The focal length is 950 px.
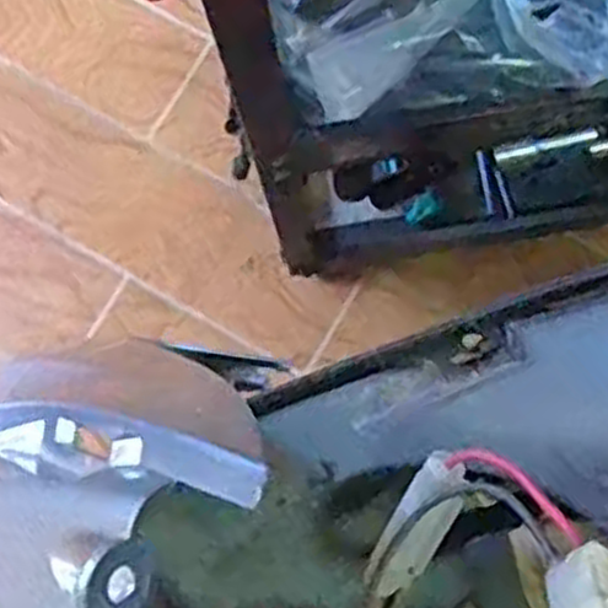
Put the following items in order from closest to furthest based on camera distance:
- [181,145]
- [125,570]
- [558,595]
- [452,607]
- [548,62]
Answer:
[125,570] → [558,595] → [452,607] → [548,62] → [181,145]

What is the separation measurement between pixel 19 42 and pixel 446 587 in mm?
1062

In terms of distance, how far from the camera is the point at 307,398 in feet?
1.21

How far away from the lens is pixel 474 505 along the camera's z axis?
1.079ft

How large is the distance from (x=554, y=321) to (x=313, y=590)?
174mm

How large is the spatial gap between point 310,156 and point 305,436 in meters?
0.35

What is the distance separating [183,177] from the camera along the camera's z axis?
1140 mm

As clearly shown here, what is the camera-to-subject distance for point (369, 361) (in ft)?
1.15

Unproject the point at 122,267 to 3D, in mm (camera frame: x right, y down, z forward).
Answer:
(-214, -44, 1129)

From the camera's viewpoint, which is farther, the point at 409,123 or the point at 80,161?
the point at 80,161

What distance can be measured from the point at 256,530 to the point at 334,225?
26.27 inches

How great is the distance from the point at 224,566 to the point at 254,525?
37 mm

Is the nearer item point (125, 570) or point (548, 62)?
point (125, 570)

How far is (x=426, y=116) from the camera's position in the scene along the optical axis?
65.5 centimetres

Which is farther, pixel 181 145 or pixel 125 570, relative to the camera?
pixel 181 145

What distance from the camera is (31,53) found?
119.9cm

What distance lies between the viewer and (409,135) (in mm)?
663

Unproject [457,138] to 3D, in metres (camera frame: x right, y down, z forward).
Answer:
(0.109, -0.117, 0.663)

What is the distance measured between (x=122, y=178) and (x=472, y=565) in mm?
904

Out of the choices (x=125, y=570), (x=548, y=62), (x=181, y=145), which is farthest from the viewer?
(x=181, y=145)

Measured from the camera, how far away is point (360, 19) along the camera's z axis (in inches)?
25.82

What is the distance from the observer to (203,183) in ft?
3.73

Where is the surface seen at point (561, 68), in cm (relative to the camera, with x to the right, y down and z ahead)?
(17.3, -15.8, 62.3)
